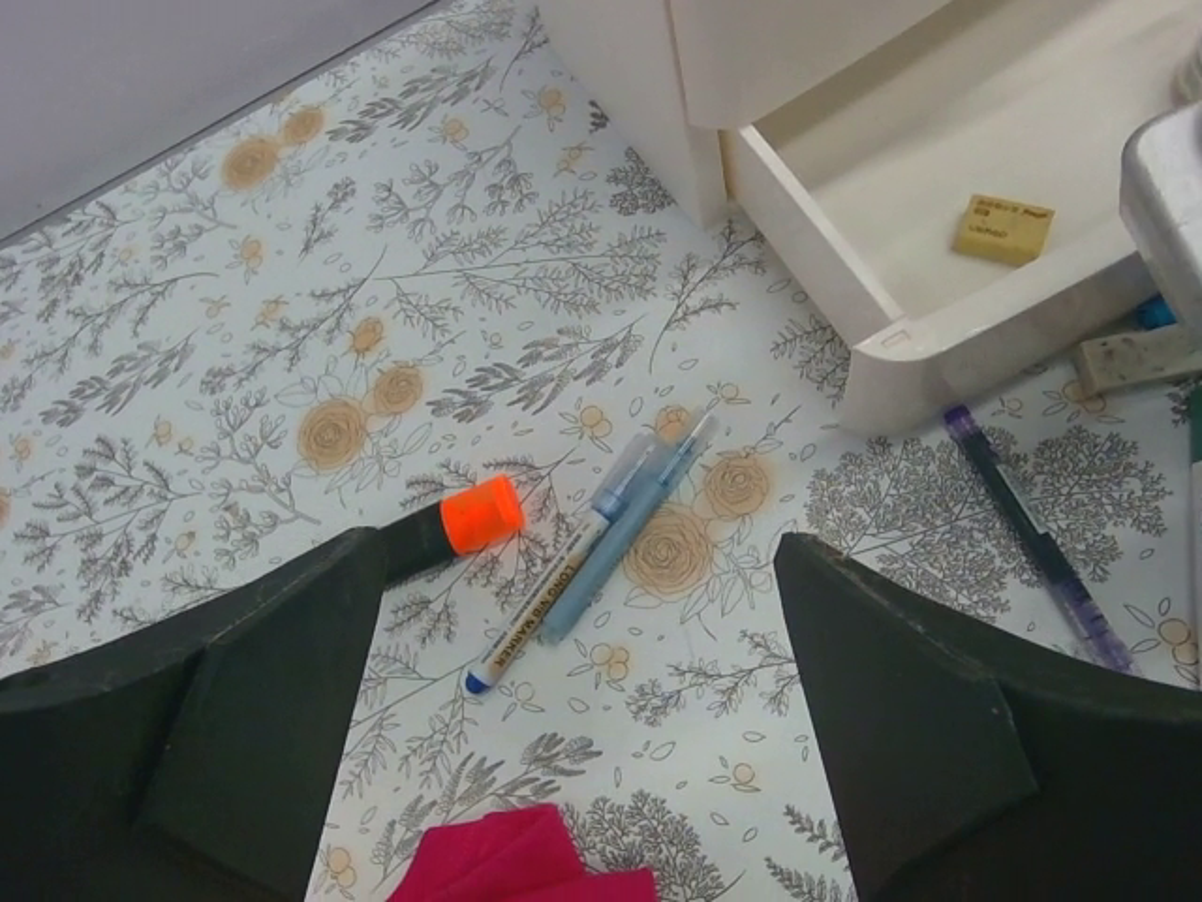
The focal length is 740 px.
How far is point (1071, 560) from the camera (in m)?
0.276
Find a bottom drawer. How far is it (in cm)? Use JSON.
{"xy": [1007, 98], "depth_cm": 33.1}
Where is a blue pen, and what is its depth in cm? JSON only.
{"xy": [673, 461], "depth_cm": 31.7}
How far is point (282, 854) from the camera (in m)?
0.103
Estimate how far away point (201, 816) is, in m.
0.081
